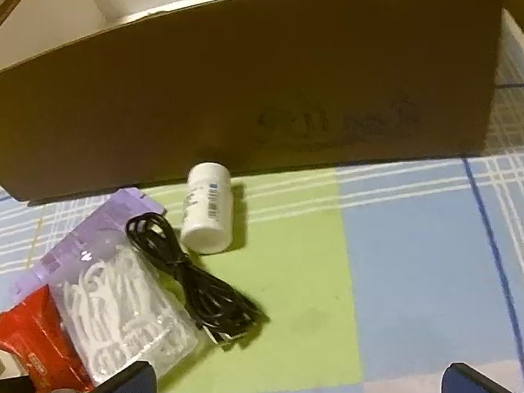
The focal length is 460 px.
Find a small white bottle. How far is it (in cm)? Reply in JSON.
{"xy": [206, 230], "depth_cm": 23.4}
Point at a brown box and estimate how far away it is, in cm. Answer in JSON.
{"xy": [169, 40], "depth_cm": 18.3}
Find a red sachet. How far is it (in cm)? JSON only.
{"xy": [30, 329], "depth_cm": 21.2}
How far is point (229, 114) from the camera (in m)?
0.228
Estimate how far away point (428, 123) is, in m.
0.224
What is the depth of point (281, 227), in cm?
25.1
